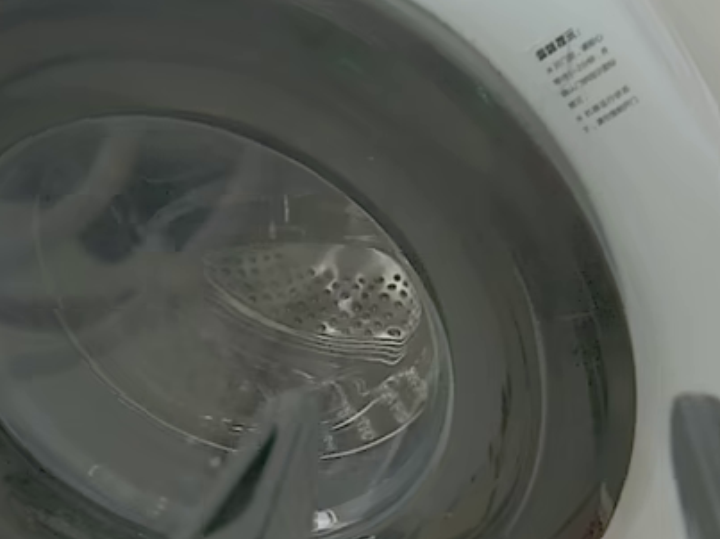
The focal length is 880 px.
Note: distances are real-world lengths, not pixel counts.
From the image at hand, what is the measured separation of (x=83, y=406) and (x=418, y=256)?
0.933ft

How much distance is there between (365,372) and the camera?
56.5 centimetres

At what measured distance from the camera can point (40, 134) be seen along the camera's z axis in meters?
0.472

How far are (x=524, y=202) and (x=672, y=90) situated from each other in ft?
0.291

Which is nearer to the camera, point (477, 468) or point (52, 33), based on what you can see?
point (52, 33)

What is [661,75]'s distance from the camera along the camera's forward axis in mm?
397

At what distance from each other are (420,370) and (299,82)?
20.8 cm

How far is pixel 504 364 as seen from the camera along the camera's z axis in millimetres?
445

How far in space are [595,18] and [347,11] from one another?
0.110 meters

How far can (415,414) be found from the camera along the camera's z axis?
54.6cm

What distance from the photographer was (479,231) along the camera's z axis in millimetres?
407

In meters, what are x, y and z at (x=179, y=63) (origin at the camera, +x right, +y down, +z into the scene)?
(-0.078, -0.090, 0.415)

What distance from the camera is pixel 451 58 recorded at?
0.377 m

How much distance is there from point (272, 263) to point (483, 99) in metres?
0.201

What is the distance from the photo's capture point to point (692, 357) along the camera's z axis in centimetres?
45.7

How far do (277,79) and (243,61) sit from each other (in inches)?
0.62

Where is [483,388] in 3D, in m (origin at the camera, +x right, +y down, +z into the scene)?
(0.065, 0.063, 0.462)

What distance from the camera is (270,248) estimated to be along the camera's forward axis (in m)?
0.526

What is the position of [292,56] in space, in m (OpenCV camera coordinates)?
(-0.028, -0.089, 0.392)
